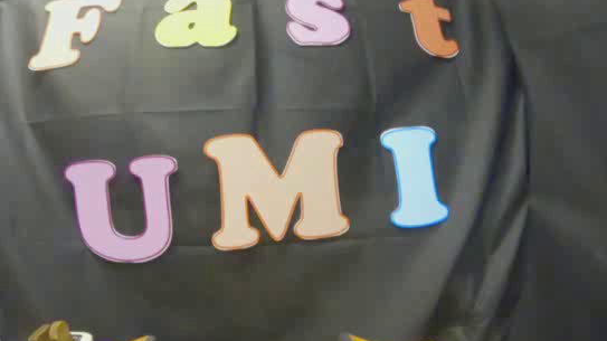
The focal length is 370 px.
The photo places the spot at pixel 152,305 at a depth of 83.9cm.
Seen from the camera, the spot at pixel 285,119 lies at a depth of 99.6cm.
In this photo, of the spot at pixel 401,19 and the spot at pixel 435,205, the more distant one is the spot at pixel 401,19.
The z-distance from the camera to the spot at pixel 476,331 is 90.5cm.
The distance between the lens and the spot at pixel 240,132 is 96.7cm.
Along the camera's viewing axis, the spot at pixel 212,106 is 97.1cm out.
